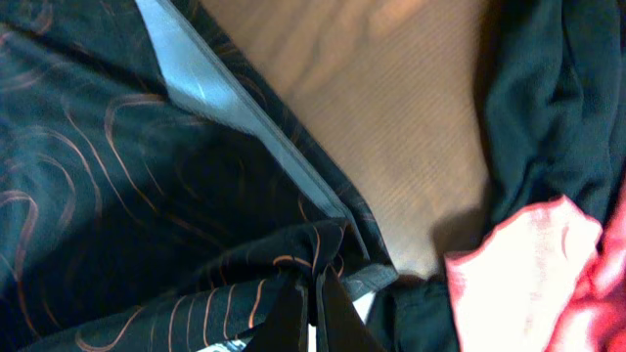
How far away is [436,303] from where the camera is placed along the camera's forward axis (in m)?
0.243

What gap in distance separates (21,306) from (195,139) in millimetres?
158

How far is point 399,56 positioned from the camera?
0.228 meters

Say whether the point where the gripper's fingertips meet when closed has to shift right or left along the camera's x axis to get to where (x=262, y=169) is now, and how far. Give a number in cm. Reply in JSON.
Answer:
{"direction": "left", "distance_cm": 3.2}

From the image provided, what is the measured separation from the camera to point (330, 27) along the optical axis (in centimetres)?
21.8

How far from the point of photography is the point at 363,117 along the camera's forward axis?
0.749 feet

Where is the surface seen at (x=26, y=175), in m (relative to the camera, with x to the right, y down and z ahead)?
(-0.179, 0.001, 0.199)

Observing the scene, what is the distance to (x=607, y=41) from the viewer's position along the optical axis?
193 mm

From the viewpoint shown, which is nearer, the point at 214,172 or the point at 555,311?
the point at 214,172

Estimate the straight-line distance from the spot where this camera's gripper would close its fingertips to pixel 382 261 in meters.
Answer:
0.153

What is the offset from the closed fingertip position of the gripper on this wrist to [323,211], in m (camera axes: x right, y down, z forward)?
(0.009, -0.009, 0.126)

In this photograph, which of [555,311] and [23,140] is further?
[555,311]

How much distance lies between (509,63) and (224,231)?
0.733ft

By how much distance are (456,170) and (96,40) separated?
0.264 metres

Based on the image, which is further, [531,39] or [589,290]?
[589,290]

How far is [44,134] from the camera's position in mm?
197

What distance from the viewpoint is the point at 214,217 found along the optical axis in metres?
0.216

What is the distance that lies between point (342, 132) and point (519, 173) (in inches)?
5.45

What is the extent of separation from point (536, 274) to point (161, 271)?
0.274 metres

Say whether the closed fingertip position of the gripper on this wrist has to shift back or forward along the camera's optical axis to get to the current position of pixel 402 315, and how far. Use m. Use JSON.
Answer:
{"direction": "back", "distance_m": 0.031}

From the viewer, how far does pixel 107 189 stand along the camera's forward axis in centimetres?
20.7

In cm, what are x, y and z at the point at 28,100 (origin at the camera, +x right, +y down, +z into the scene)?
(-17.3, -4.6, 19.3)

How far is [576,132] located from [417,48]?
0.121 m

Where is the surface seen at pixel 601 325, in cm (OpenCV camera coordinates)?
(23.2, 12.0, 25.2)

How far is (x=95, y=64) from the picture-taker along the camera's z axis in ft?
0.647
